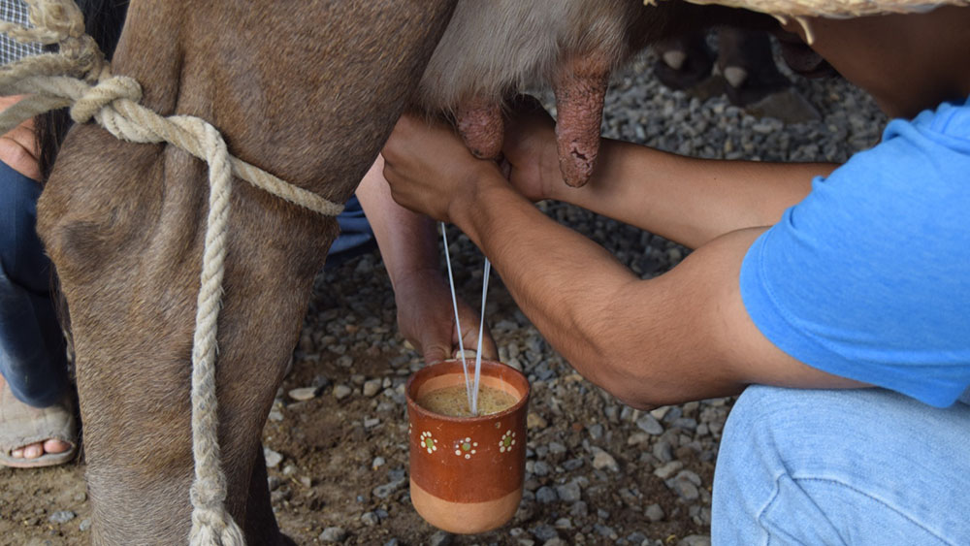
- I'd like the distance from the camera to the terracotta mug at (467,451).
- around 48.8 in
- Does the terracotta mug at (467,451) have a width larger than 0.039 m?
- yes
